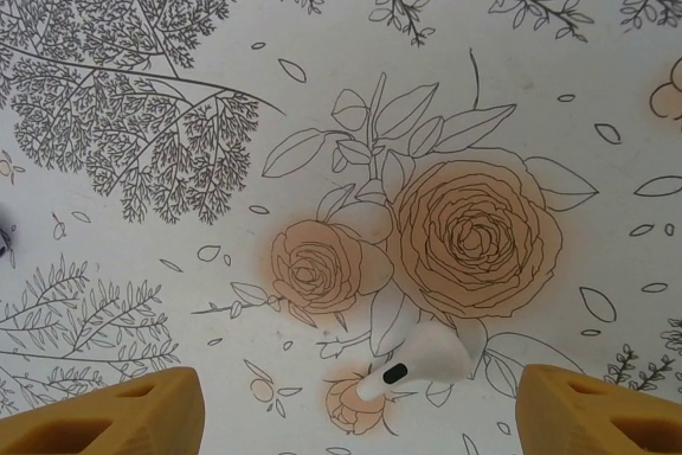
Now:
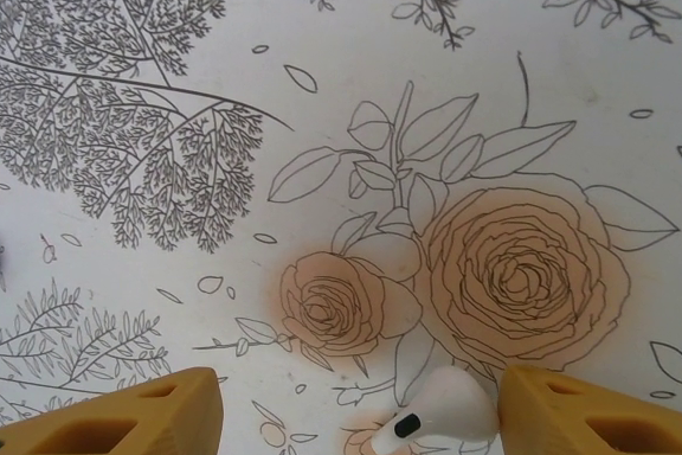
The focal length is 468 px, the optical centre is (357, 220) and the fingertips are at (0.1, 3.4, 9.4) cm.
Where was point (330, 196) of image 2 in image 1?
[316, 170]
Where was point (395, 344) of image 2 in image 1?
[371, 300]
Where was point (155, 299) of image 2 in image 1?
[158, 268]
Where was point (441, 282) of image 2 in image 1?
[409, 243]
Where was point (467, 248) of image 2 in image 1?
[430, 212]
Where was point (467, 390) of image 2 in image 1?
[446, 341]
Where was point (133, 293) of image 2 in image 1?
[137, 264]
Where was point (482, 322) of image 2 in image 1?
[444, 277]
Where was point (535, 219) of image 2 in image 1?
[486, 186]
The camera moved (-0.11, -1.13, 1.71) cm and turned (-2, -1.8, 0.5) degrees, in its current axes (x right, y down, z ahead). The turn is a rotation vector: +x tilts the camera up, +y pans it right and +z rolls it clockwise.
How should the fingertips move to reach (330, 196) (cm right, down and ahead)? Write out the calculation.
In image 1: (316, 170)
Lens distortion: small
Without the rotation = (316, 170) rotated by (2, 1.8, -0.5) degrees = (330, 154)
Parallax in y = 154 - 196 = -42 px
Pixels from centre = 154 - 220 = -66 px
Depth = (focal length * move down - pixels from centre * move ahead) / parallax = (468 * (-1.13) - (-66) * 1.71) / (-42) = (-528.84 - (-112.86)) / (-42) = -415.98 / (-42) = 9.9 cm
Right of the camera = (x - centre x) * depth / focal length = (330 - 357) * 9.9 / 468 = -0.6 cm
Down from the camera = (y - centre y) * depth / focal length = (196 - 220) * 9.9 / 468 = -0.5 cm
Offset = (right, down, depth) - fingertips = (-0.6, -0.5, 9.9) - (0.1, 3.4, 9.4) = (-0.7, -3.9, 0.5) cm
Between the fingers? no
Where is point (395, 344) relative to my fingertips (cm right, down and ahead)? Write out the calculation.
In image 1: (371, 300)
Lens distortion: small
Without the rotation = (371, 300) rotated by (2, 1.8, -0.5) degrees = (386, 283)
Parallax in y = 283 - 344 = -61 px
Pixels from centre = 283 - 220 = 63 px
Depth = (focal length * move down - pixels from centre * move ahead) / parallax = (468 * (-1.13) - 63 * 1.71) / (-61) = (-528.84 - 107.73) / (-61) = -636.57 / (-61) = 10.4 cm
Right of the camera = (x - centre x) * depth / focal length = (395 - 357) * 10.4 / 468 = 0.8 cm
Down from the camera = (y - centre y) * depth / focal length = (344 - 220) * 10.4 / 468 = 2.8 cm
Offset = (right, down, depth) - fingertips = (0.8, 2.8, 10.4) - (0.1, 3.4, 9.4) = (0.7, -0.6, 1.0) cm
Between the fingers? maybe
